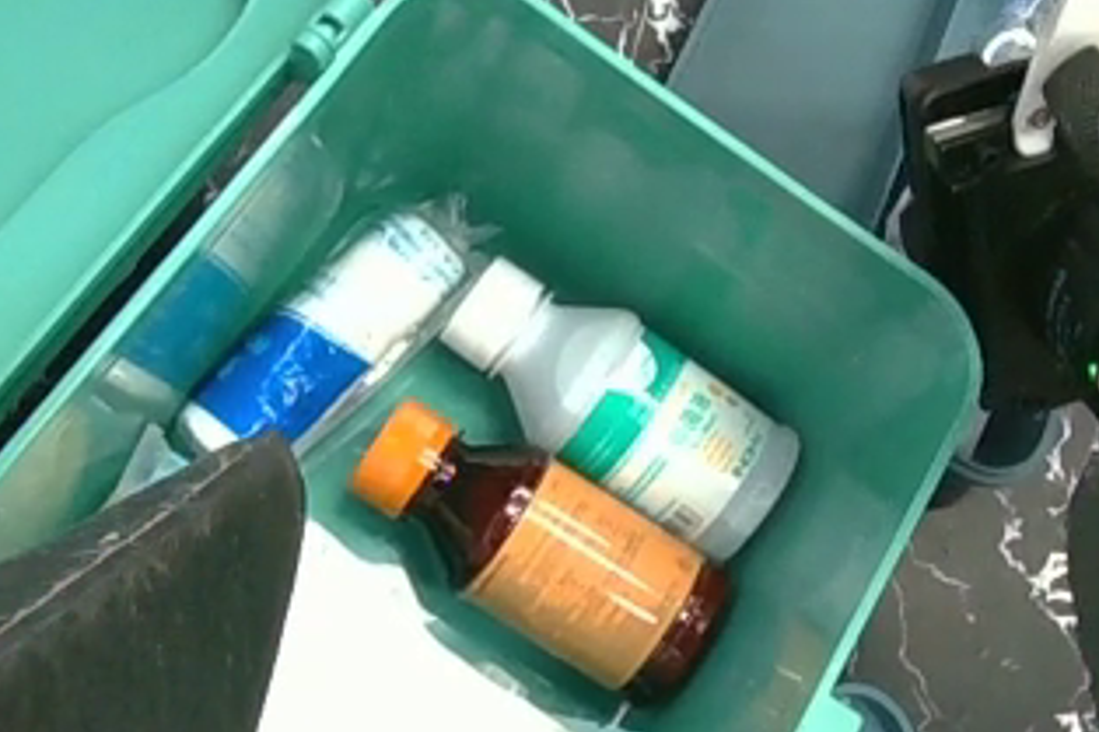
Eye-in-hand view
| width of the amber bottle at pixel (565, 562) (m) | 0.039 |
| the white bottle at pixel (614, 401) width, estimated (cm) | 4.2 |
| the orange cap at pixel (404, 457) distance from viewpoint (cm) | 34.8 |
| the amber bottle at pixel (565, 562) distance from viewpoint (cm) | 34.5 |
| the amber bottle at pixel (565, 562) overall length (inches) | 3.9 |
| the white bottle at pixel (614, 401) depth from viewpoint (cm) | 36.3 |
